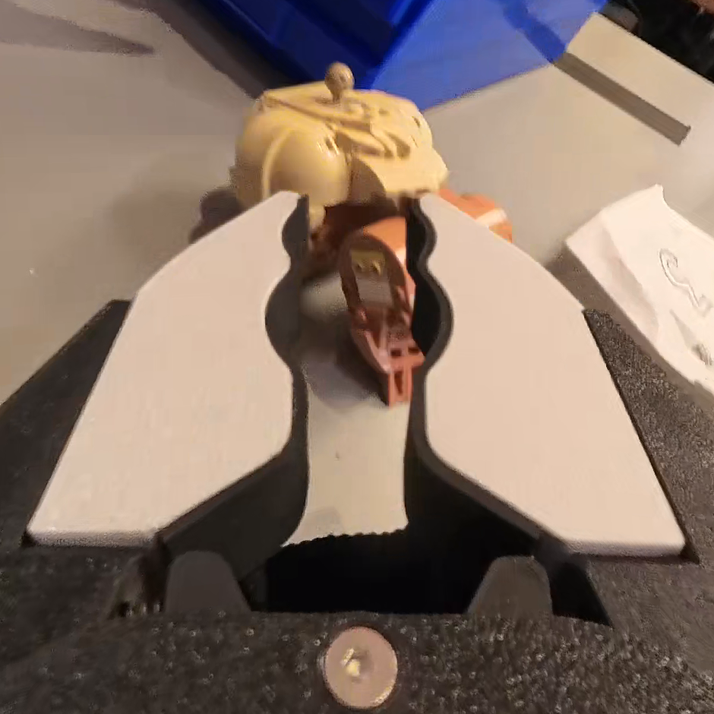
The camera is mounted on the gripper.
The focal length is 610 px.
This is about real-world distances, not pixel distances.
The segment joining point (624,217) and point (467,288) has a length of 10.2 in.
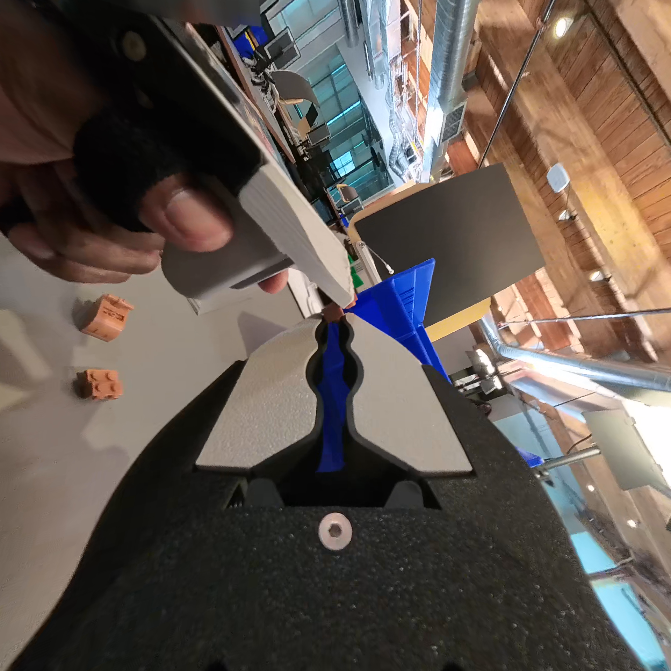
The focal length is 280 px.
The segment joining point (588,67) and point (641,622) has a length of 310.7 in.
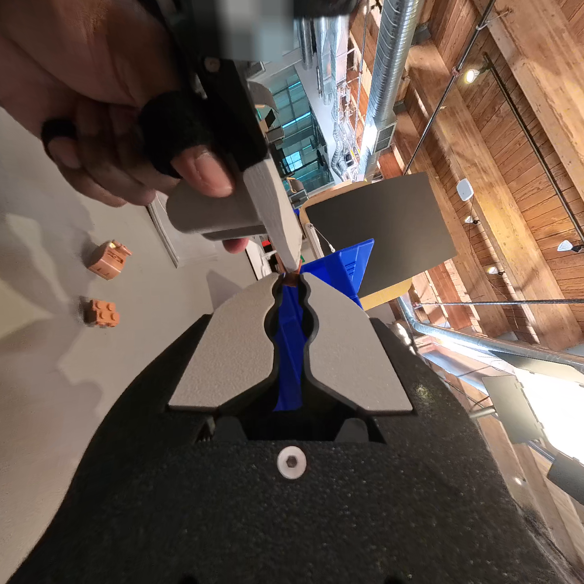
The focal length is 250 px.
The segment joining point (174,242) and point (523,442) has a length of 36.2 in.
